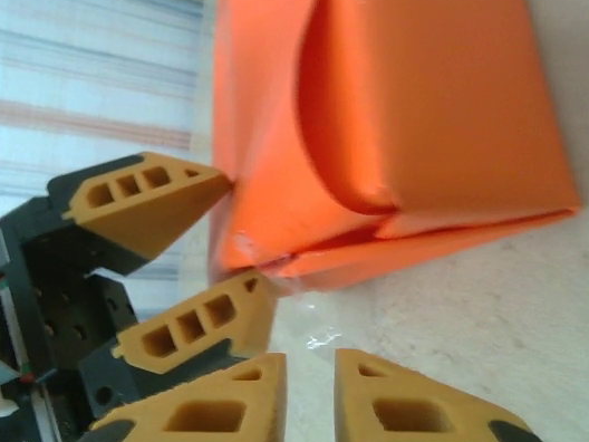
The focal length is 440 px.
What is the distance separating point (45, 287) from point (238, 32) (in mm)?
131

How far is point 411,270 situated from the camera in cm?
18.9

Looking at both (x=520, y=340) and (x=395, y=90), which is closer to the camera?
(x=395, y=90)

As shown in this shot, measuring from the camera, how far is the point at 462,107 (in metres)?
0.108

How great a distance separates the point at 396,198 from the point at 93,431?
0.068m

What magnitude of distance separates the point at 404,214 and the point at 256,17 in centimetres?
11.6

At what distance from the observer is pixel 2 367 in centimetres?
14.2

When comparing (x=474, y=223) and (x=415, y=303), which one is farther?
(x=415, y=303)

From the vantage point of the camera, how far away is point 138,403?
0.071 metres

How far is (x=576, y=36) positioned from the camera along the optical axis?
0.417ft

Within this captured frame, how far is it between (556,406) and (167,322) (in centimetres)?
12.6

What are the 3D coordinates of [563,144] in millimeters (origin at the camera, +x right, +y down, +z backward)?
(81, -23, -129)

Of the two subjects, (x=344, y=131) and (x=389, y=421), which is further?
(x=344, y=131)

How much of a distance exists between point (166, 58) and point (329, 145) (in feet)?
2.347

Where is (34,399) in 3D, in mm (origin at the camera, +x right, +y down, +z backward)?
(-90, 62, -155)

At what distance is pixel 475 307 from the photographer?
15.5cm

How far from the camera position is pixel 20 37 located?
64.9cm

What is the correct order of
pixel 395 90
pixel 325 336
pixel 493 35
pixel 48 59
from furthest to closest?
pixel 48 59, pixel 325 336, pixel 493 35, pixel 395 90

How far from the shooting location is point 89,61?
689mm

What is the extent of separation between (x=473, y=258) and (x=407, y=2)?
91mm

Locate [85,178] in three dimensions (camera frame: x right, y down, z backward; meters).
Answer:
(-0.087, -0.018, -0.186)

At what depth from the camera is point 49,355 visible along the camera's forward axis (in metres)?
0.153

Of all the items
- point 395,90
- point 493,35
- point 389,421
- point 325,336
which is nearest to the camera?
point 389,421
